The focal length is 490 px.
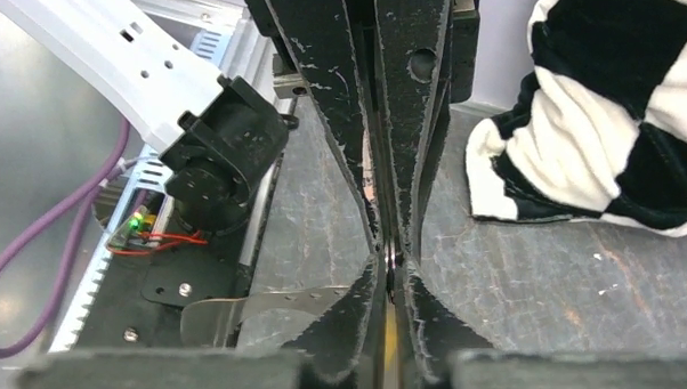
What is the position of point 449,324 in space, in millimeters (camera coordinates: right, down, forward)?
(20, 24, 89)

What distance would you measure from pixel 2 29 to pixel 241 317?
0.41 metres

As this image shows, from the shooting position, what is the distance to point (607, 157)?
1.619 feet

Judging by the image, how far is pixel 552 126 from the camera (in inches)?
20.45

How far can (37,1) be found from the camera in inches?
12.69

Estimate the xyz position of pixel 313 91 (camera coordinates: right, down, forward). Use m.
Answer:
(-0.008, -0.029, 0.142)

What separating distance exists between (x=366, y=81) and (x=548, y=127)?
445 mm

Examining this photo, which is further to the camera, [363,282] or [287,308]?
[287,308]

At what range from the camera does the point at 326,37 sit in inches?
5.19

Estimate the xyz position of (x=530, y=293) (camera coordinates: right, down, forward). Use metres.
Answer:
(0.200, 0.106, 0.507)

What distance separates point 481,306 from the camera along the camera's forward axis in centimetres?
48.7

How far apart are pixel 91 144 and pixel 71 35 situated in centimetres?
19.3

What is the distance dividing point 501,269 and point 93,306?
384 mm

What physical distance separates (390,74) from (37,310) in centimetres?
39.1

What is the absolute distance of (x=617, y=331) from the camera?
50.1 cm

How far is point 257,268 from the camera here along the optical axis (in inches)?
18.35

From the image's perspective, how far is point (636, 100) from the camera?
0.45 m

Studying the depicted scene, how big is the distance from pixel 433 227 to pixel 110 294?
0.31 m

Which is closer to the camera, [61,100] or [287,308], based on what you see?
[287,308]

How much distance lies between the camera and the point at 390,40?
131mm

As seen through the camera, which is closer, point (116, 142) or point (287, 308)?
point (287, 308)

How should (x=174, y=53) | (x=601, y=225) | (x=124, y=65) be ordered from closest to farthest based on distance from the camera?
1. (x=124, y=65)
2. (x=174, y=53)
3. (x=601, y=225)

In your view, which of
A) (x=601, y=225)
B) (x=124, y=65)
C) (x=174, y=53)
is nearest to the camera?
(x=124, y=65)
